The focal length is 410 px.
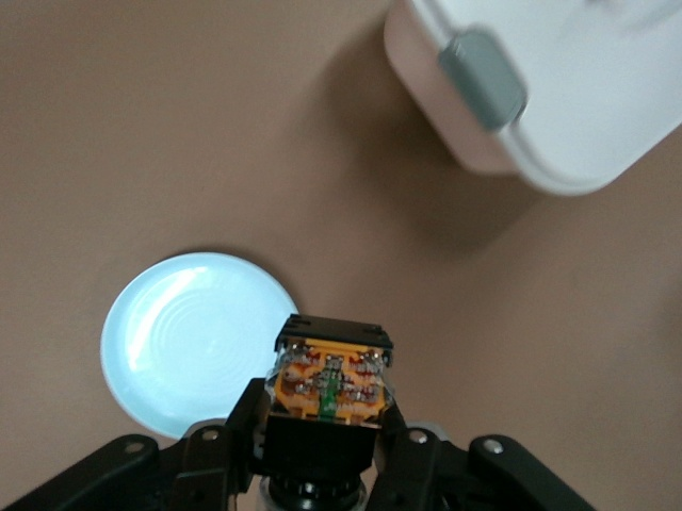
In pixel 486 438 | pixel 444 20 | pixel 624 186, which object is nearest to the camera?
pixel 486 438

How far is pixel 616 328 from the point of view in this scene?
49.9 centimetres

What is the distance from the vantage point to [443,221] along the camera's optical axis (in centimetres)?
44.2

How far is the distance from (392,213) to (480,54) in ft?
0.616

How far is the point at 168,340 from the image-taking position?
0.394 meters

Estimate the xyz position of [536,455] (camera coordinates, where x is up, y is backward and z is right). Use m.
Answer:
(-0.238, -0.499, 0.234)

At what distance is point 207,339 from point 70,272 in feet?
0.453

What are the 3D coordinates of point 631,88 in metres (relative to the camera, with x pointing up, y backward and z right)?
(0.123, -0.294, 0.206)

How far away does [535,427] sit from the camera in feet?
1.622

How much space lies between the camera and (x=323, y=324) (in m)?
0.143

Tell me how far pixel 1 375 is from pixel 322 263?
314 millimetres

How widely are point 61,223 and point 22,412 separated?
0.183m

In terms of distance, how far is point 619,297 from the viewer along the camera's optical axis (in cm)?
49.5

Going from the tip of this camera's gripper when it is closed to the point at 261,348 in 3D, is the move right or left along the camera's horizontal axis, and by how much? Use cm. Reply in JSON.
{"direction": "left", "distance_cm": 7.2}

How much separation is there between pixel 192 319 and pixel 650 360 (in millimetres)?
549

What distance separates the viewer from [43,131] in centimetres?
36.0

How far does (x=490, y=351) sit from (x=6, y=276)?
1.609 ft

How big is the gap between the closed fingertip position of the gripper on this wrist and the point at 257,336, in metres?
0.258

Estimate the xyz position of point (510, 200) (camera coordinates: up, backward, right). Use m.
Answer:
(0.066, -0.453, 0.184)

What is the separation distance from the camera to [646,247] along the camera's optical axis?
49.4cm

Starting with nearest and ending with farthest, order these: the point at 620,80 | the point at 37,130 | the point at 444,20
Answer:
1. the point at 444,20
2. the point at 620,80
3. the point at 37,130

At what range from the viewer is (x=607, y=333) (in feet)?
1.634

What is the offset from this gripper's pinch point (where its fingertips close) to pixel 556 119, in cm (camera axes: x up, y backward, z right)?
(16.0, -12.1, 15.8)

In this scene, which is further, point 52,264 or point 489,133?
point 52,264

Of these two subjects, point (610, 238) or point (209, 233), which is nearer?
point (209, 233)

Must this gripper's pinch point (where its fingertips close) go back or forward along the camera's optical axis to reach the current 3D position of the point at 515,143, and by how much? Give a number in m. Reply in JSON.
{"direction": "forward", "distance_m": 0.123}

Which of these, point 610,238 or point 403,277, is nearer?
point 403,277
